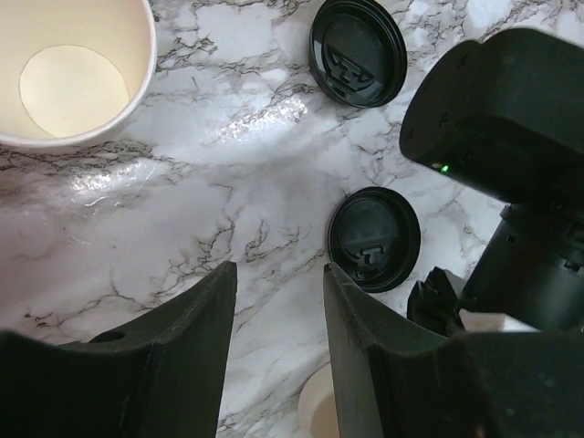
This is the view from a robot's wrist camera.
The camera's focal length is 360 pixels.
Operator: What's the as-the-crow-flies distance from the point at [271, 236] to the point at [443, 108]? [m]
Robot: 0.173 metres
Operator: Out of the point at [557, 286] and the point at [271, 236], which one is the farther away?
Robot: the point at [271, 236]
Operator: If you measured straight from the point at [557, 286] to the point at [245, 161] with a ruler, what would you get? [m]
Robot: 0.211 metres
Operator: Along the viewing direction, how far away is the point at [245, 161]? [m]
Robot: 0.277 metres
